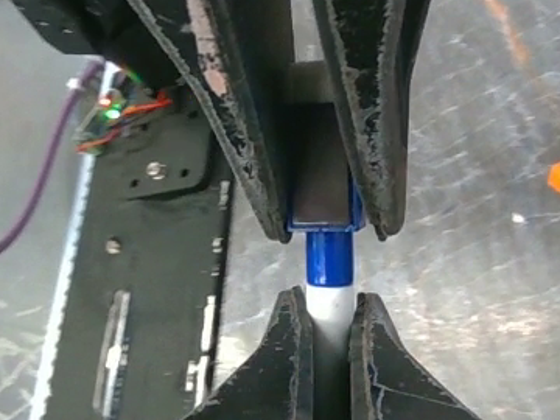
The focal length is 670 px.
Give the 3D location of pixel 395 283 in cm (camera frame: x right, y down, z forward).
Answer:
(5.5, 3.5, 31.2)

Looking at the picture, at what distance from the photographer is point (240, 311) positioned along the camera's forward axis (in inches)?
14.06

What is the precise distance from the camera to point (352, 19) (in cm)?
8.8

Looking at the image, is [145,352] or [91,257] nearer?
[145,352]

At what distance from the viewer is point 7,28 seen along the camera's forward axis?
0.601 m

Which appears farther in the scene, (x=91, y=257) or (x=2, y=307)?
(x=2, y=307)

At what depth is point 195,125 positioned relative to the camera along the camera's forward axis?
1.364 ft

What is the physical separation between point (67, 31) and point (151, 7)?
0.966ft

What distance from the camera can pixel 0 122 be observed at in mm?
551

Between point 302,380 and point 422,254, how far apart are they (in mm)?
225

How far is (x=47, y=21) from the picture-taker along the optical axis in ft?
1.182

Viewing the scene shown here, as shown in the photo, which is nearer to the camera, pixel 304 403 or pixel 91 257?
pixel 304 403

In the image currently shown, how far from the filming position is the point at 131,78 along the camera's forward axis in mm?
421

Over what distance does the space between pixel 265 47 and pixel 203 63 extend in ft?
0.049

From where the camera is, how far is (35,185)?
0.496 metres

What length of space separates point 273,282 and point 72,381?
0.141 metres

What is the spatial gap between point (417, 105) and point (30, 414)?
0.288 m

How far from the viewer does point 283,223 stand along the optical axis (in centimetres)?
12.1

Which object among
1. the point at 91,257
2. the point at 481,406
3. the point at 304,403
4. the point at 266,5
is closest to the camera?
the point at 304,403

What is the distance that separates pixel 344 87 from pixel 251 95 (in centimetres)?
1.4

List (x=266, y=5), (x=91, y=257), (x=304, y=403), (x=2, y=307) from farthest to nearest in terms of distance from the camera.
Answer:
(x=2, y=307) → (x=91, y=257) → (x=266, y=5) → (x=304, y=403)

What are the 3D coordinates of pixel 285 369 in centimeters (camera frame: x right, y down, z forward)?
(0.1, 2.3, 9.7)

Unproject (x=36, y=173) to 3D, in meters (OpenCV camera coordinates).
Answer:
(-0.172, -0.026, 0.501)
